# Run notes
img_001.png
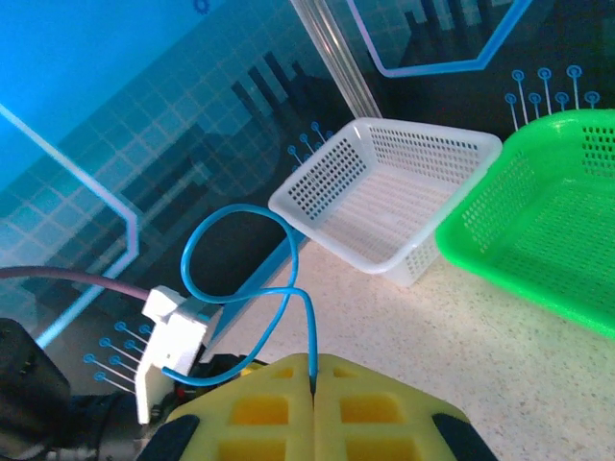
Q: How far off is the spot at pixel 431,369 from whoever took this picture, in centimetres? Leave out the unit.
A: 45.6
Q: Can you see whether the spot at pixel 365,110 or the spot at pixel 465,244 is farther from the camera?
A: spot at pixel 365,110
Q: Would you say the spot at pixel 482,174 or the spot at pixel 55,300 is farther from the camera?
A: spot at pixel 55,300
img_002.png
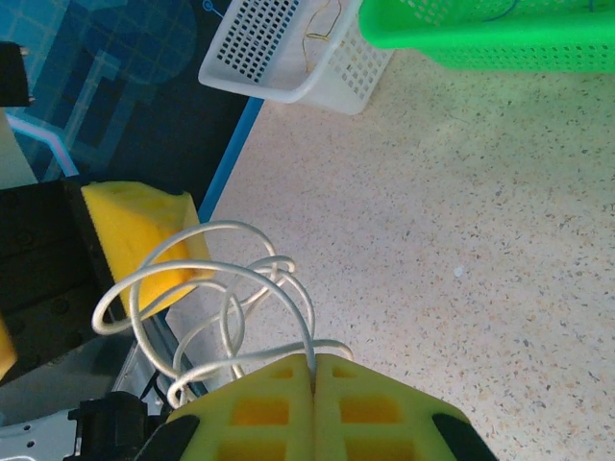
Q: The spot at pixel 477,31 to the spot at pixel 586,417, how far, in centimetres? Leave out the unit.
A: 24.9
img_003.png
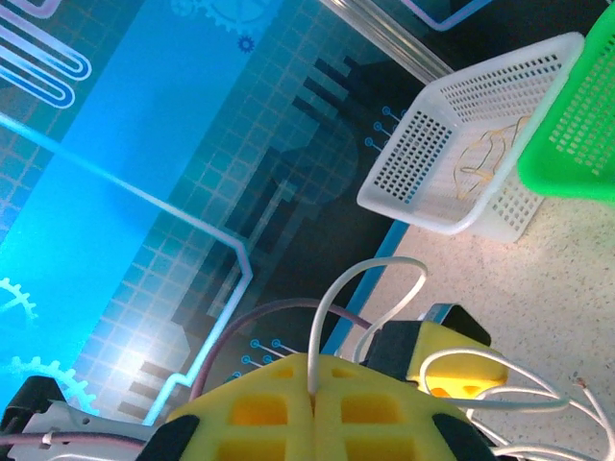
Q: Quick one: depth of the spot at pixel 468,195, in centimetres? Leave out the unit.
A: 59.2
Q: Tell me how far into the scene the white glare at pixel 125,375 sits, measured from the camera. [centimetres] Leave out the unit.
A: 68.8
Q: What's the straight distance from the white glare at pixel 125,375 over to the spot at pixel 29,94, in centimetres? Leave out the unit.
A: 50.4
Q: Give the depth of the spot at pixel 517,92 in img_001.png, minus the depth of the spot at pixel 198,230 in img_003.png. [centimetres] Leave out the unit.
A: -13.0
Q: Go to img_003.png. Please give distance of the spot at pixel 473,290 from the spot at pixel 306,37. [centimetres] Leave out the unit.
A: 53.9
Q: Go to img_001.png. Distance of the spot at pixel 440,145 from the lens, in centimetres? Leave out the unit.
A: 59.9
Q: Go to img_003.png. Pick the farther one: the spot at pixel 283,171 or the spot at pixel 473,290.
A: spot at pixel 283,171
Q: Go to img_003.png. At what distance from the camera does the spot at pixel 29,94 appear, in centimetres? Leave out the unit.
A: 59.7
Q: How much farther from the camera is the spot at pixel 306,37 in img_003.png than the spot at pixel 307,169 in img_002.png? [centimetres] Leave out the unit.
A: 20.7
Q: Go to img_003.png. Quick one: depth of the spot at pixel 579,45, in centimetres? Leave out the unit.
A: 39.4
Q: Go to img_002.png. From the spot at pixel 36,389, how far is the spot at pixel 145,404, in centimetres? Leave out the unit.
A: 36.6
